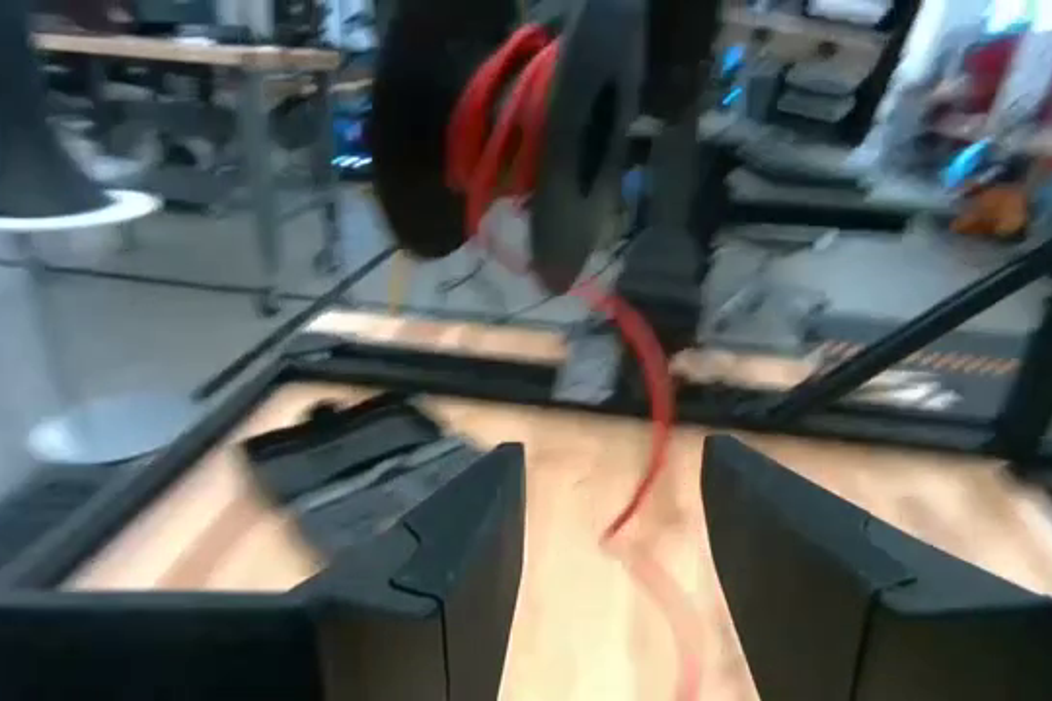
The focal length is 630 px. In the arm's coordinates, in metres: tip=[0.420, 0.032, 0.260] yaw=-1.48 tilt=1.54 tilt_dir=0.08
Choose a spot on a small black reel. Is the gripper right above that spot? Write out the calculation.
Small black reel: pixel (445, 36)
Spot straight below the gripper: below the image
Offset right in the image ≈ -0.037 m
Offset up in the image ≈ 0.034 m
Image right, in the arm's axes = (cos(yaw), sin(yaw)) = (cos(-1.48), sin(-1.48)) = (0.091, -0.996)
Image up, in the arm's axes = (-sin(yaw), cos(yaw)) = (0.996, 0.091)
Move = offset right × image right + offset up × image up = -0.037 × (0.091, -0.996) + 0.034 × (0.996, 0.091) = (0.030, 0.040) m
New position = tip + move = (0.420, 0.032) + (0.030, 0.040) = (0.450, 0.072) m
Length of the move = √(0.030² + 0.040²) = 0.050 m
Lined up (within 0.02 m)? 0.050 ≥ 0.02, so no
